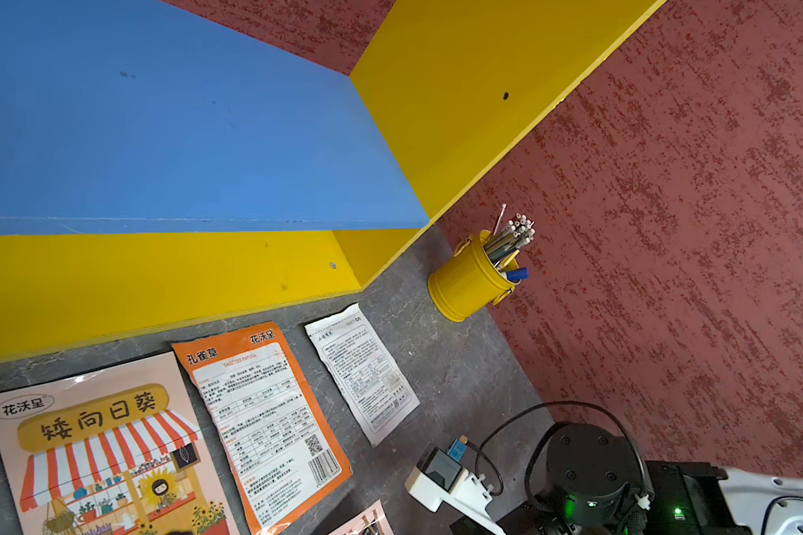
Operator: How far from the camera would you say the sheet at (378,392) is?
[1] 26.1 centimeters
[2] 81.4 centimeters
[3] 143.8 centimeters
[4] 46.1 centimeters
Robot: [4] 46.1 centimeters
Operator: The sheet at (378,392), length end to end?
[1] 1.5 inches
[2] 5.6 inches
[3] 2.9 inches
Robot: [2] 5.6 inches
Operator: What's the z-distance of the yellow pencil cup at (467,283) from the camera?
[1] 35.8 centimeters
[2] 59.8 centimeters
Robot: [2] 59.8 centimeters
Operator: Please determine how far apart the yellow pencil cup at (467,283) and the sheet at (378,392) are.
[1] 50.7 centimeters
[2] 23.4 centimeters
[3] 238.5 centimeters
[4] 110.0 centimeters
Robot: [2] 23.4 centimeters
